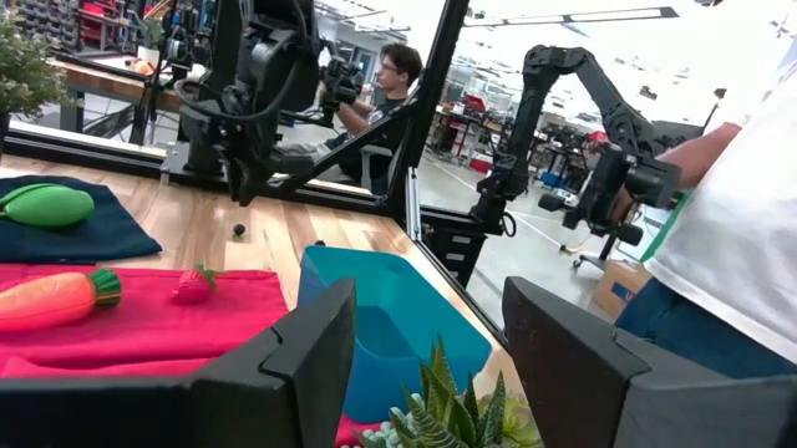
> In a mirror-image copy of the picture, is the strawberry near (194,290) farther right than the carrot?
no
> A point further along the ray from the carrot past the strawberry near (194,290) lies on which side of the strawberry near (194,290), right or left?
right
